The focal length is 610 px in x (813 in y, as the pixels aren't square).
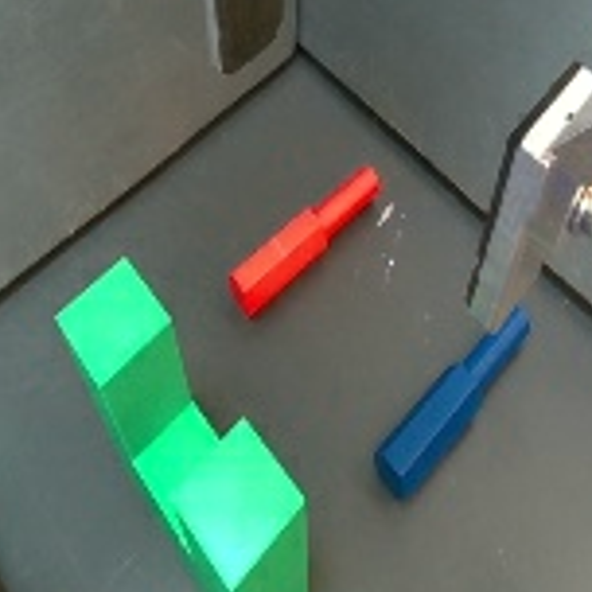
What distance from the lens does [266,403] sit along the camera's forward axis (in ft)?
1.031

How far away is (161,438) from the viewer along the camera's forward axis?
0.248 m

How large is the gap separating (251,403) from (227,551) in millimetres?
134

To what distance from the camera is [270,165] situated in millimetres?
388

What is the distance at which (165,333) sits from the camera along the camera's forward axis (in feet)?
0.722

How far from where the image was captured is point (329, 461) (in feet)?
0.982

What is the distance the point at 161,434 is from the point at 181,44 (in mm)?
214

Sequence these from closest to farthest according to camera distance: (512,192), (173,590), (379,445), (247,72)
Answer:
1. (512,192)
2. (173,590)
3. (379,445)
4. (247,72)

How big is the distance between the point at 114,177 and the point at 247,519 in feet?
0.765

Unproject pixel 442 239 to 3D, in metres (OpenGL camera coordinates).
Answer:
(0.087, 0.025, -0.358)

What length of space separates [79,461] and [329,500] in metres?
0.123

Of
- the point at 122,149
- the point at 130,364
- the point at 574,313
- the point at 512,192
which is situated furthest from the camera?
the point at 122,149

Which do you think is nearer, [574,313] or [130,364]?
[130,364]

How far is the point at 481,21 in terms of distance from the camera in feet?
1.125

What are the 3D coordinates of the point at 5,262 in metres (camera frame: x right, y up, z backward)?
(-0.160, 0.014, -0.342)

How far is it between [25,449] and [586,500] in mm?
273

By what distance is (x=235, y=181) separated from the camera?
0.383 m

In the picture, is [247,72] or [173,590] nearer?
[173,590]

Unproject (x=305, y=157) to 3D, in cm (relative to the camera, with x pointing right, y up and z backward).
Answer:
(0.7, 6.7, -39.1)

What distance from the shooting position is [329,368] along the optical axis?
323mm

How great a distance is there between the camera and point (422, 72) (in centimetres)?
37.3

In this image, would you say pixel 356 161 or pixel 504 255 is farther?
pixel 356 161

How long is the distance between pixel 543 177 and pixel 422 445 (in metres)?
0.188
